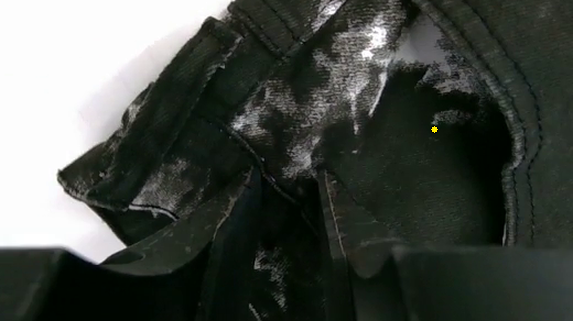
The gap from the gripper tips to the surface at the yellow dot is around 2 inches.
